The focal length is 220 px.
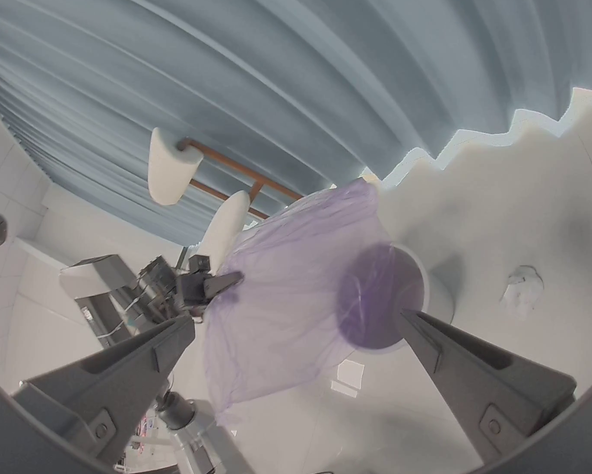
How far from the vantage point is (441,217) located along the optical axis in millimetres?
589

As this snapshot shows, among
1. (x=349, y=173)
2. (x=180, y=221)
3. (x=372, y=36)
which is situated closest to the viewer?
(x=372, y=36)

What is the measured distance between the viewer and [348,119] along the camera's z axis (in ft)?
2.014

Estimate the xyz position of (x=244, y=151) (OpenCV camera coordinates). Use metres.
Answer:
(-0.212, -0.345, 0.845)

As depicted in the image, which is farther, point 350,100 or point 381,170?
point 381,170

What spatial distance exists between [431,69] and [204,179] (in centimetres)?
103.6

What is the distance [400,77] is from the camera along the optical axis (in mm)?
444

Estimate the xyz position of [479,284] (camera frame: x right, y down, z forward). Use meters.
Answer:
(0.447, 0.127, 0.448)

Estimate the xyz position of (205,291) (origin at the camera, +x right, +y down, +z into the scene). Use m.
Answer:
(-0.136, 0.083, 0.320)

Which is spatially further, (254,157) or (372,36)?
(254,157)

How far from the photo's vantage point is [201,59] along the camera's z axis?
0.516m

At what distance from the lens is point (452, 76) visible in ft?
1.298

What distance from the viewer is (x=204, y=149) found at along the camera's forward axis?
0.693 metres

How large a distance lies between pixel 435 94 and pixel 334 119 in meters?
0.308

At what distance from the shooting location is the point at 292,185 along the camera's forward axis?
3.203ft

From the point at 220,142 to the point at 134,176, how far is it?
40.15 inches

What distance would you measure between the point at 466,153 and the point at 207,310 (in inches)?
31.88

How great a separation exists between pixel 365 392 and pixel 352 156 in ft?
2.744

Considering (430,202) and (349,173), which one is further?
(349,173)

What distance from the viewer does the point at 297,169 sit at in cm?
93.7

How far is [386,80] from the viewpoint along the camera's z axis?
1.449ft

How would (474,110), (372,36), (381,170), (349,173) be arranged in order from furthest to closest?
(349,173), (381,170), (474,110), (372,36)

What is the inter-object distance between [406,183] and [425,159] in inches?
4.53
